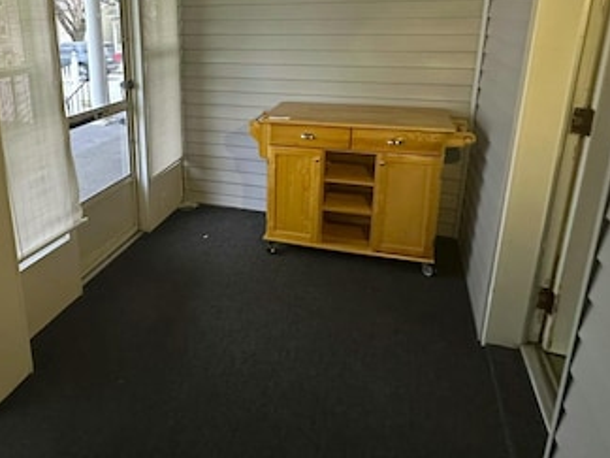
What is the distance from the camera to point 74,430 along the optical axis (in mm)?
1757

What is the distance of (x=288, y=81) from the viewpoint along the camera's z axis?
10.2 ft

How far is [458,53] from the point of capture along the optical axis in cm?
291

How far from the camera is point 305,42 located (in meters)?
2.99

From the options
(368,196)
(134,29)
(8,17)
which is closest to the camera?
(8,17)

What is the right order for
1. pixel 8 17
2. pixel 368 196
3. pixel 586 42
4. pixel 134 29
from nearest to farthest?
pixel 8 17 → pixel 586 42 → pixel 134 29 → pixel 368 196

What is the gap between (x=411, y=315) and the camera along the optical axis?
103 inches

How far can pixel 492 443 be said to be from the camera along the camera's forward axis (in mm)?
1983

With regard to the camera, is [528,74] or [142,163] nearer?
[528,74]

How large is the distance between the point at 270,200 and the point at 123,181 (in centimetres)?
96

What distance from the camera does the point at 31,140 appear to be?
6.01 feet

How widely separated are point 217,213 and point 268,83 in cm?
105

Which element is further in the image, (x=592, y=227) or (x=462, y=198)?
(x=462, y=198)

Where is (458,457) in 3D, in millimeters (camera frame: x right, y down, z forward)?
(481, 741, 1911)

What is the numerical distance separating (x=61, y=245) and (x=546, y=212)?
2187 millimetres

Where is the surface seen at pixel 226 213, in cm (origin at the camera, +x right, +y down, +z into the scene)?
(-62, -13, 353)

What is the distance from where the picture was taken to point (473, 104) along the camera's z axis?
2.99 metres

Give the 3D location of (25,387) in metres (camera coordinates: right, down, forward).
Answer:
(-1.16, 0.65, 1.88)

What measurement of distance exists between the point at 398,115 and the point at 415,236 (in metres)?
0.70

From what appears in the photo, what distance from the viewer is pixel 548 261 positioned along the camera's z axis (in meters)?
2.28

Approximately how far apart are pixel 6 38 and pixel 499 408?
2419mm

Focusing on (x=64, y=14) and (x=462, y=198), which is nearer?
(x=64, y=14)

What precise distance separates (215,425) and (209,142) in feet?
6.88
